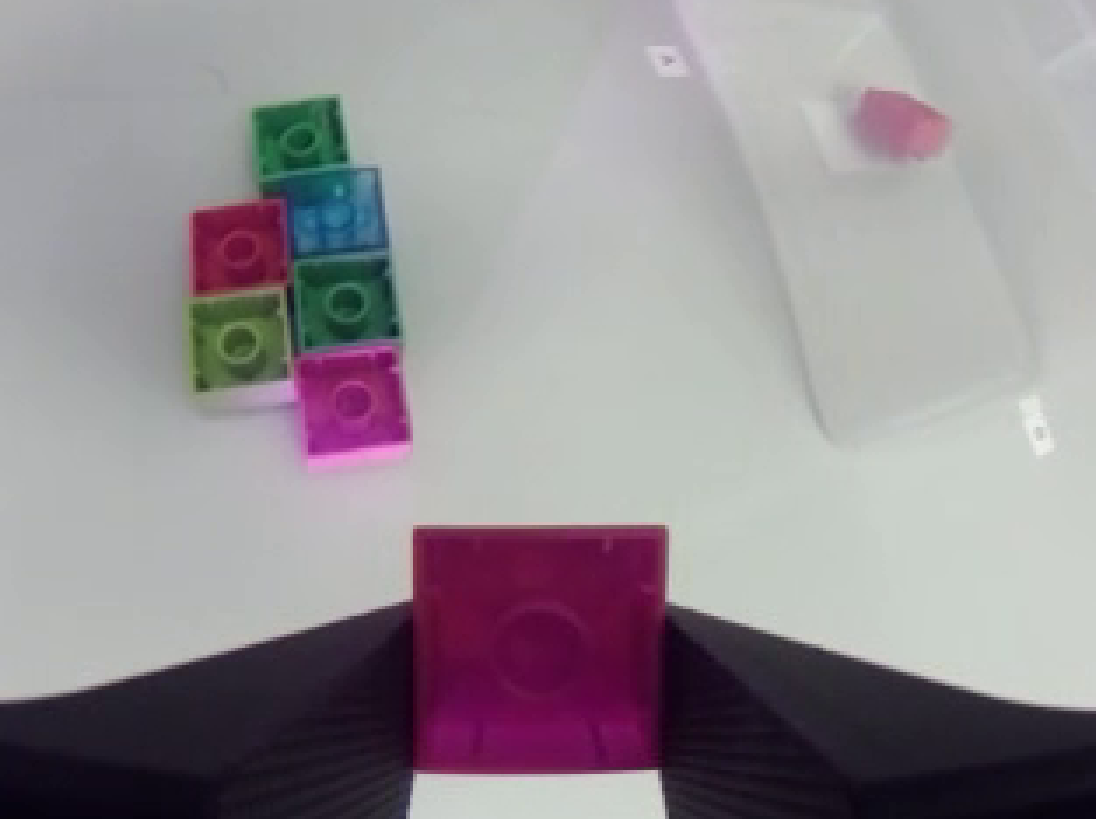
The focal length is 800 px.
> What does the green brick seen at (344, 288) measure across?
Close to 1.3 in.
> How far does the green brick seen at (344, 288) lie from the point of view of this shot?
9.4 in from the camera.
